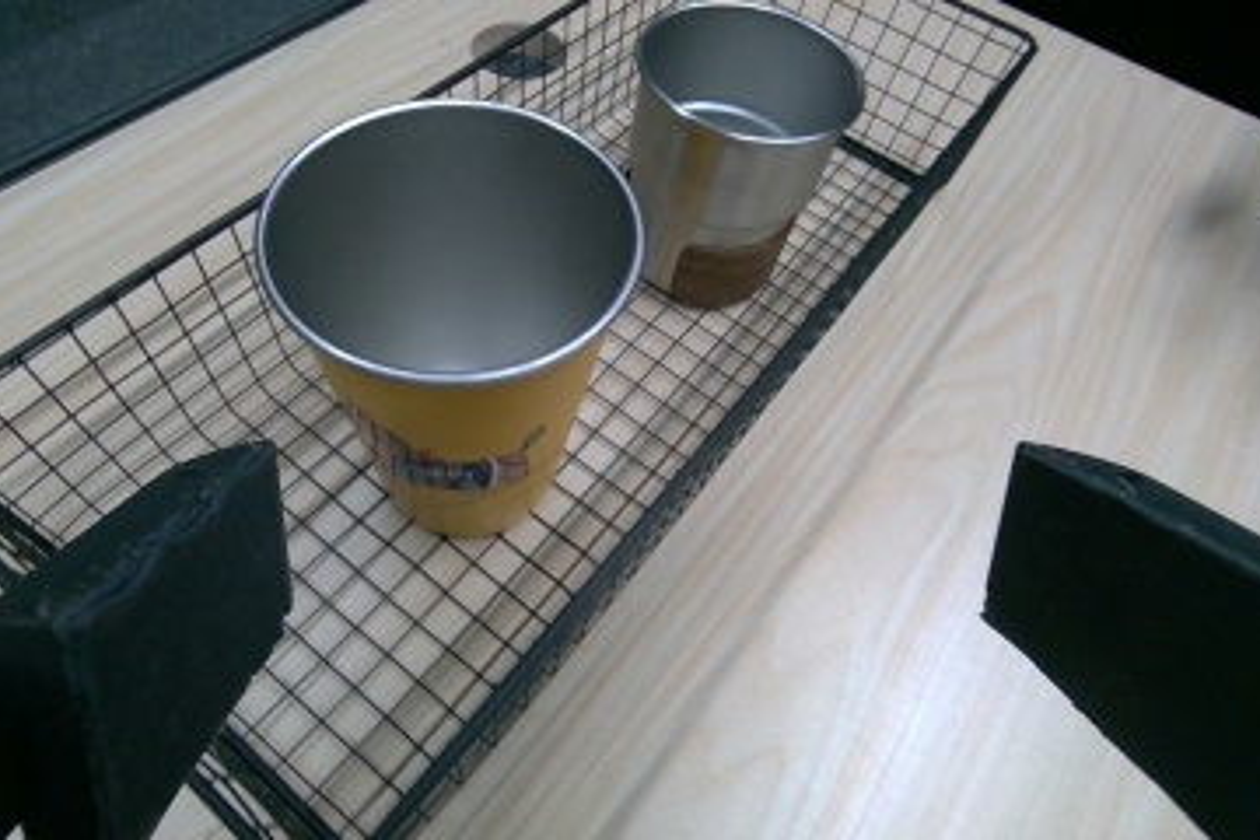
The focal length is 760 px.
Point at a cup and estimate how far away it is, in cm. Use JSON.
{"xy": [747, 75], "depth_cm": 29.0}
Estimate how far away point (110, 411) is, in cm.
26.5
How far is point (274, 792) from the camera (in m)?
0.20
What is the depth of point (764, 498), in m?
0.27
